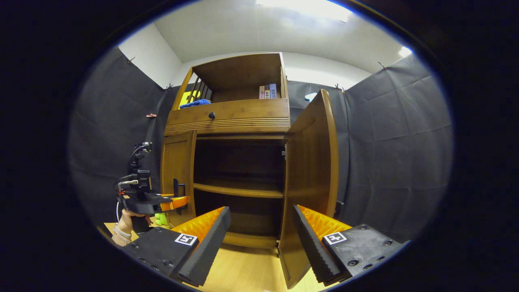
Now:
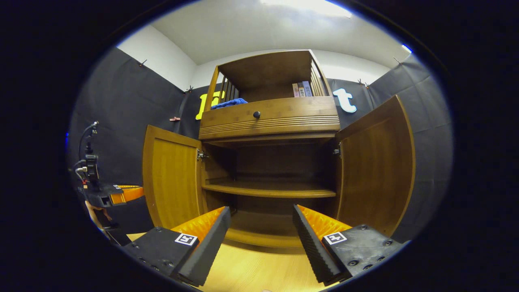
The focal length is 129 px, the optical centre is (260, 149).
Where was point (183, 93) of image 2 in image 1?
[162, 91]
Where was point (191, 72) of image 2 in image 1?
[174, 70]
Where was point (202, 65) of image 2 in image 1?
[187, 63]
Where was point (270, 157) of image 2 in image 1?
[232, 156]
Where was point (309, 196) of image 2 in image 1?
[255, 194]
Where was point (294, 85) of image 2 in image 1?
[261, 87]
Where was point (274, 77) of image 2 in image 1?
[245, 79]
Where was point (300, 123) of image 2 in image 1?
[250, 125]
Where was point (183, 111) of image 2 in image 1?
[159, 108]
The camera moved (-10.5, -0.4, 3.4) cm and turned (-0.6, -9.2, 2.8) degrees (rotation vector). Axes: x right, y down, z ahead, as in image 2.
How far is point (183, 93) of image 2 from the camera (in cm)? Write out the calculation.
In image 1: (162, 91)
Lens distortion: too large to triangulate
Depth ≈ 111.6 cm
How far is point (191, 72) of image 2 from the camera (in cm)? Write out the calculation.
In image 1: (174, 70)
Lens distortion: too large to triangulate
Depth ≈ 155.2 cm
